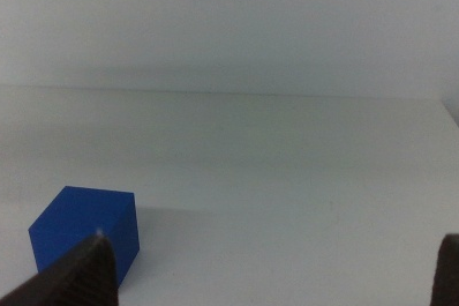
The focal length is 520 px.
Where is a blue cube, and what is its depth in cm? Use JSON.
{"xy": [84, 211], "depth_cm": 34.5}
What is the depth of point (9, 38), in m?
0.633
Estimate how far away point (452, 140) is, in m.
0.557
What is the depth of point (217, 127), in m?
0.571
